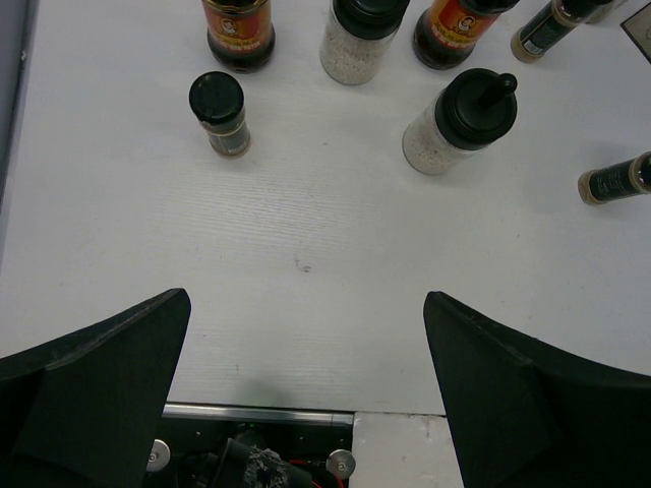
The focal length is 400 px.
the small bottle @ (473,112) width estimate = 5.8 cm
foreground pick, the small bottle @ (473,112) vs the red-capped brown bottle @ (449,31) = the small bottle
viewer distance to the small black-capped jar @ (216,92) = 29.2 cm
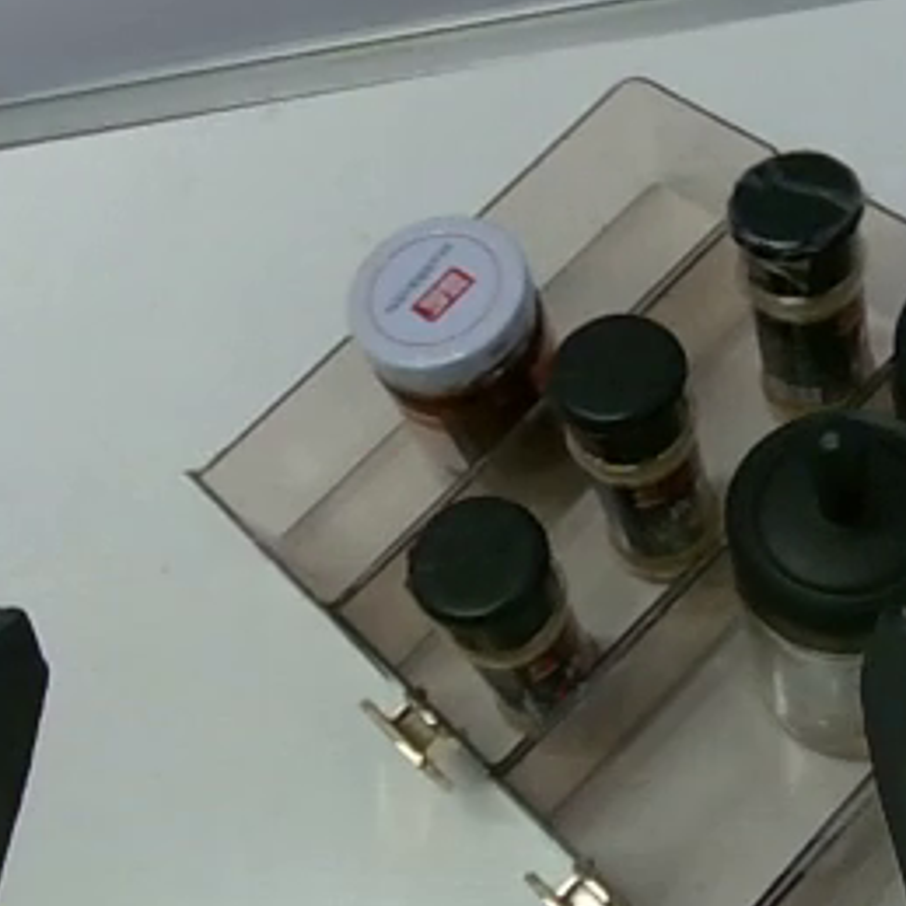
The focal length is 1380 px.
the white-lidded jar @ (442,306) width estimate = 5.7 cm
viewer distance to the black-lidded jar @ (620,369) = 39.9 cm
